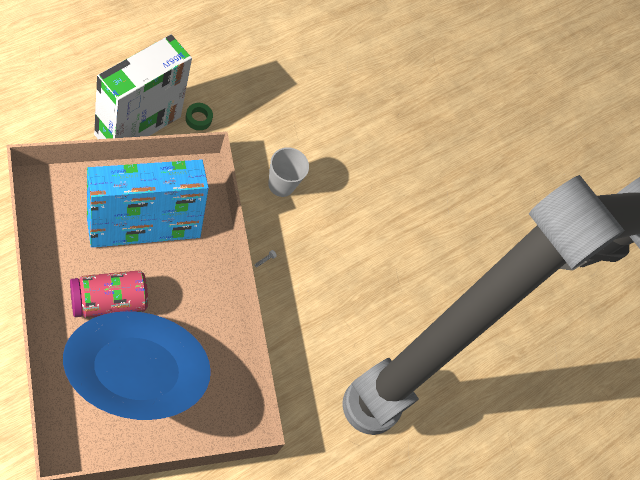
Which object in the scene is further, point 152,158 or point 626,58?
point 626,58

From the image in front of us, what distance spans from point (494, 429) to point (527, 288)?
589 mm

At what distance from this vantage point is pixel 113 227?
70.24 inches

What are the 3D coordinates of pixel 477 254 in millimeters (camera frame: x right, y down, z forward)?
(313, 29, 2010)

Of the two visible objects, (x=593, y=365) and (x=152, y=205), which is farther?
(x=593, y=365)

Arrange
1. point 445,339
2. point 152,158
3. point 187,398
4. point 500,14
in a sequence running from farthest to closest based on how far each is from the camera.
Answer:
point 500,14 > point 152,158 > point 187,398 > point 445,339

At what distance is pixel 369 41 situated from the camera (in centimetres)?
216.7

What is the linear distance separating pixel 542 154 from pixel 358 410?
725mm

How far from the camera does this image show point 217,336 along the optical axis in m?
1.82

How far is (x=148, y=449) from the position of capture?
5.601ft

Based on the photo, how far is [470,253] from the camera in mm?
2008

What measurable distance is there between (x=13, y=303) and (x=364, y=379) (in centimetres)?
62.3

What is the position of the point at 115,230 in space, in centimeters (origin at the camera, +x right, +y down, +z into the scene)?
(-36.2, -1.7, 179.3)

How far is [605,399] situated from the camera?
1.94m

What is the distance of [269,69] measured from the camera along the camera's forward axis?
2.08 metres

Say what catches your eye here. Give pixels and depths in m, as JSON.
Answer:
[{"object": "jar", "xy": [109, 293], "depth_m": 1.729}, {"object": "box", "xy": [146, 202], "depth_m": 1.744}]

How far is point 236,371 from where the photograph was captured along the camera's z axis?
1.80 meters

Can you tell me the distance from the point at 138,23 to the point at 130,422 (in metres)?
0.82
